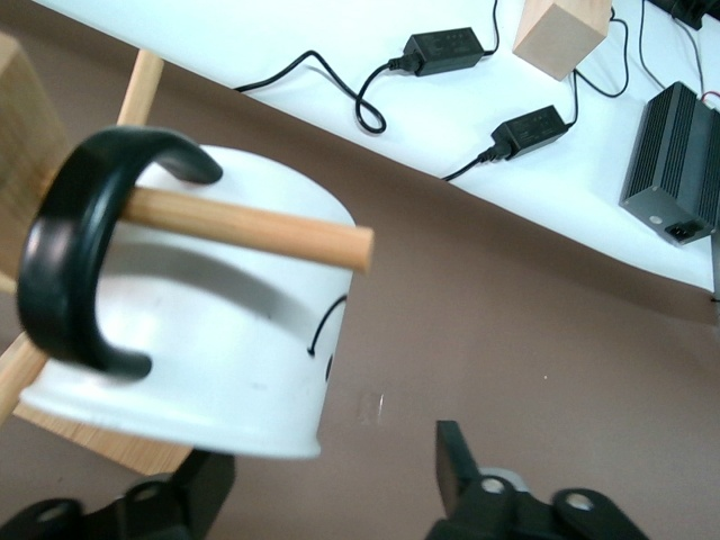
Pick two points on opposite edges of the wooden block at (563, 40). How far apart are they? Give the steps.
Actual size: about 12.4 cm
Opposite edges: (514, 40), (602, 40)
Apparent size = 602 - 514 = 88 px
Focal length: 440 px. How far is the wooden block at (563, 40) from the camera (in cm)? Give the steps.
Distance from the camera = focal length * actual size / apparent size = 440 * 12.4 / 88 = 62.0 cm
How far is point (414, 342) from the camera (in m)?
0.46
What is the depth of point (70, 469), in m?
0.33
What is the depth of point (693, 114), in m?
0.70
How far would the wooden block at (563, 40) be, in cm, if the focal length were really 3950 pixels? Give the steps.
Distance from the camera = focal length * actual size / apparent size = 3950 * 12.4 / 88 = 556.6 cm
